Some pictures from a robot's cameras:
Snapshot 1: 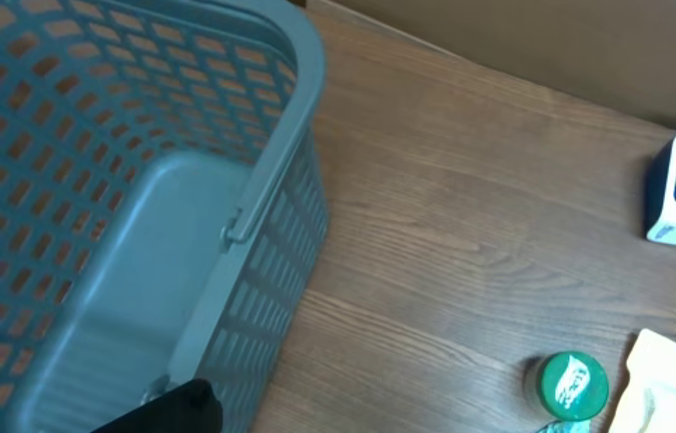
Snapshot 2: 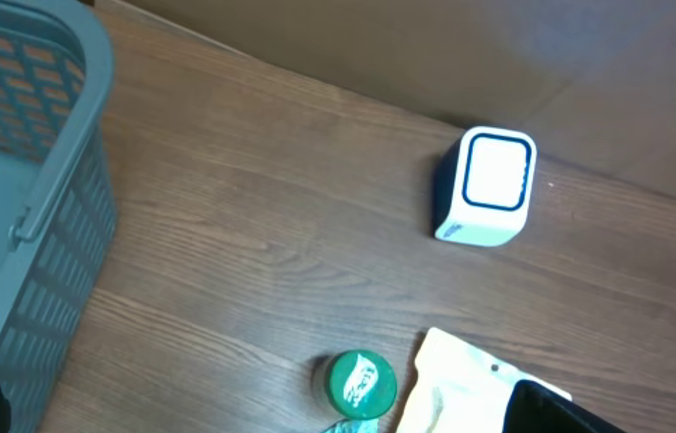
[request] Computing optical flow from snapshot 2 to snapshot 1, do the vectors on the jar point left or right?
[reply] Right.
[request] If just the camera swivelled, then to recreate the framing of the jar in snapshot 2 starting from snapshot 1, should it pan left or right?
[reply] Right.
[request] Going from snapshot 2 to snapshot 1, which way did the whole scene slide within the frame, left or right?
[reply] Right.
